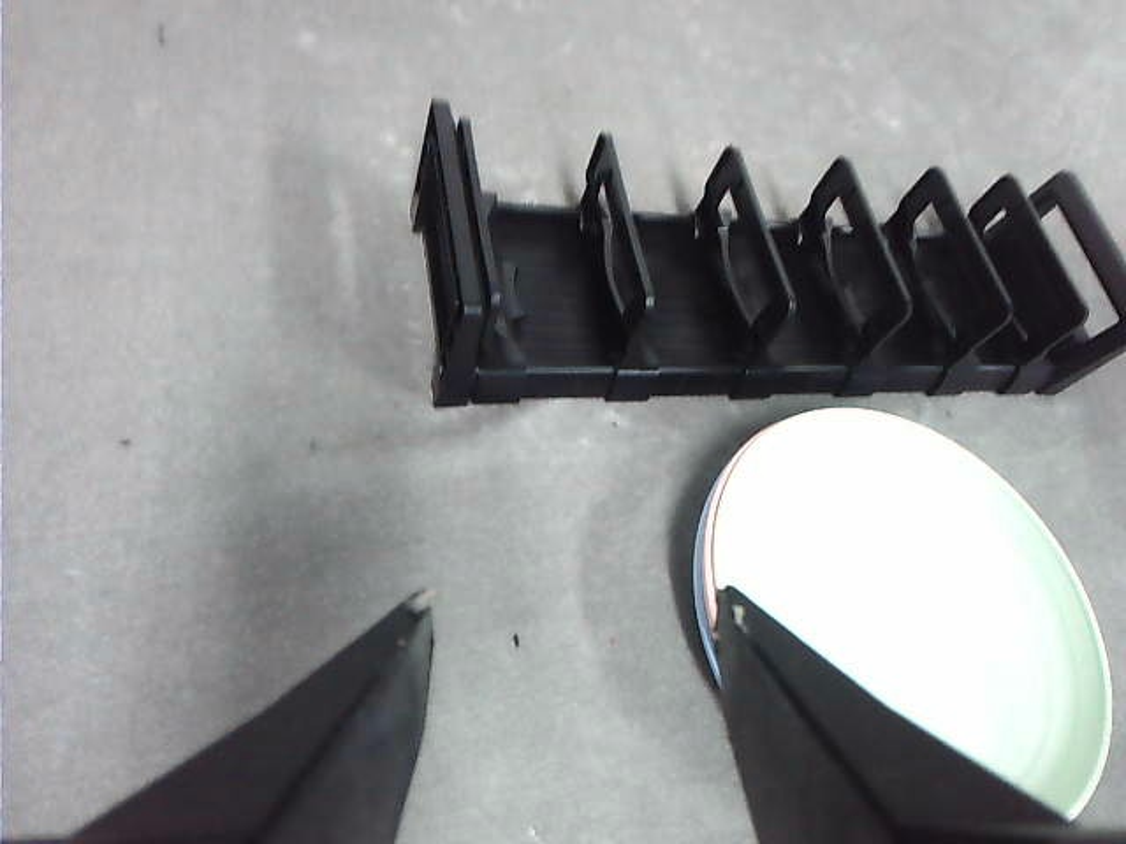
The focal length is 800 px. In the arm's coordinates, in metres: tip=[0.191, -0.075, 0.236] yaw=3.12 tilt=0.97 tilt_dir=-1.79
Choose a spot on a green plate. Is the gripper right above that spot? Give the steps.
Green plate: pixel (915, 600)
Going straight down, the gripper lands at: (417, 812)
Offset right in the picture ~ 0.233 m
Offset up in the picture ~ 0.102 m
Picture right, in the arm's axes = (cos(yaw), sin(yaw)) = (cos(3.12), sin(3.12)) = (-1.000, 0.022)
Picture up, in the arm's axes = (-sin(yaw), cos(yaw)) = (-0.022, -1.000)
Move = offset right * picture right + offset up * picture up = 0.233 * (-1.000, 0.022) + 0.102 * (-0.022, -1.000) = (-0.235, -0.097) m
Target = tip + move = (0.191, -0.075) + (-0.235, -0.097) = (-0.044, -0.172) m
Distance to move = sqrt((-0.235)**2 + (-0.097)**2) = 0.254 m
Lined up (within 0.02 m)? 0.254 >= 0.02, so no
